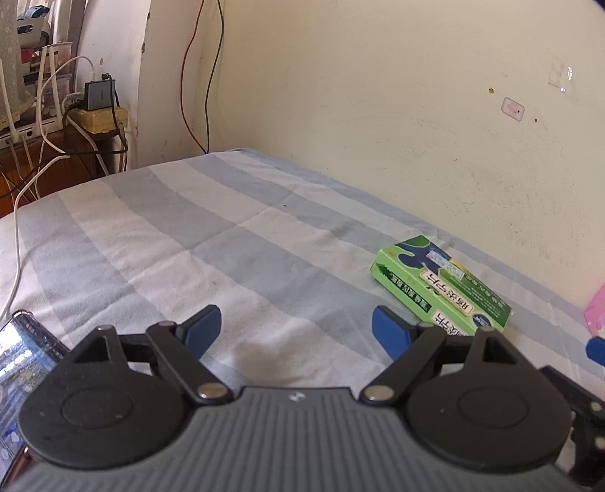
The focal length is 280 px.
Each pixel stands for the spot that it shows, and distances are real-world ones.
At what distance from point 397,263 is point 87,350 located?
0.211 metres

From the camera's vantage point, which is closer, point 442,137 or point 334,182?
point 442,137

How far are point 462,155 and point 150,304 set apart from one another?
0.415 m

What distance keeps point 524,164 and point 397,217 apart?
0.715 feet

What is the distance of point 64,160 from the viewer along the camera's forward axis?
1.136 feet

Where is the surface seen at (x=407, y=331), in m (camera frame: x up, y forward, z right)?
(-0.035, 0.103, 0.045)

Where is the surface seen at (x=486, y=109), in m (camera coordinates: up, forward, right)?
(0.187, 0.294, 0.268)

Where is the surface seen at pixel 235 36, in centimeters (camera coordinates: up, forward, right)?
(40.1, 43.2, -11.5)

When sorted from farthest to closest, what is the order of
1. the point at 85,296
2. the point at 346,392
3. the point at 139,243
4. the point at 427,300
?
the point at 139,243 > the point at 427,300 > the point at 85,296 > the point at 346,392

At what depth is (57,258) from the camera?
0.176 m

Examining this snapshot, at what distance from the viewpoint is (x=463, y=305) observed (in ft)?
0.611

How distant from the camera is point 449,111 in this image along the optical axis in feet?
1.069

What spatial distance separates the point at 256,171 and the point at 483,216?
0.352m

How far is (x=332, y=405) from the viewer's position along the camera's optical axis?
0.056 m

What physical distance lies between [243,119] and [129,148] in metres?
0.243

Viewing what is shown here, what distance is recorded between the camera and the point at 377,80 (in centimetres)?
35.9

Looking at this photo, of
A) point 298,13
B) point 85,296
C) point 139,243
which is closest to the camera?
point 85,296

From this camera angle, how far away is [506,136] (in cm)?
29.3

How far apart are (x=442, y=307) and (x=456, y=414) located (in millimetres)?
160

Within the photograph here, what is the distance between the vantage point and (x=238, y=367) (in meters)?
0.147

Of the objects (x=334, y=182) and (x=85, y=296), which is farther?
(x=334, y=182)

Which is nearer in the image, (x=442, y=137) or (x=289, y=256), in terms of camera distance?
(x=289, y=256)

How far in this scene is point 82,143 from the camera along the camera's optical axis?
378 millimetres
